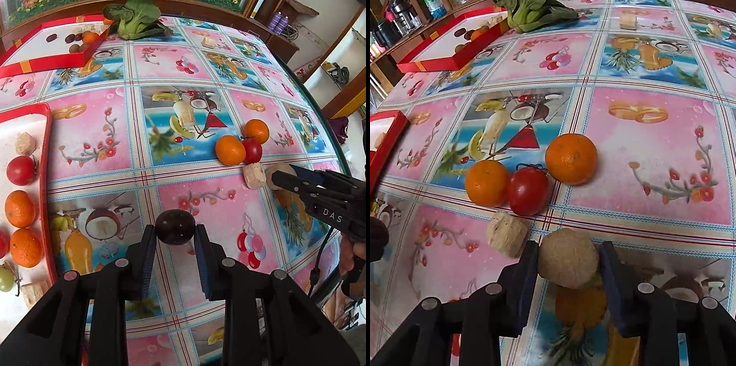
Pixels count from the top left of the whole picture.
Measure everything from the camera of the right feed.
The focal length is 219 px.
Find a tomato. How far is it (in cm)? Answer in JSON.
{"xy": [527, 190], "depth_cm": 13.4}
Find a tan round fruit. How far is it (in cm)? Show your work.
Location: (568, 257)
Opposite edges: (566, 288), (570, 228)
Apparent span = √((570 − 566)² + (288 − 228)²) = 60 px
Real span ≈ 3.2 cm
Distance from the camera = focal length × real span ÷ apparent span = 219 × 3.2 ÷ 60 = 11.7 cm
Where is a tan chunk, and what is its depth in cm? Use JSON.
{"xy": [507, 235], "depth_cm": 12.7}
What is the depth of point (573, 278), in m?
0.11
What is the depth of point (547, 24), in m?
0.32
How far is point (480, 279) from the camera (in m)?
0.14
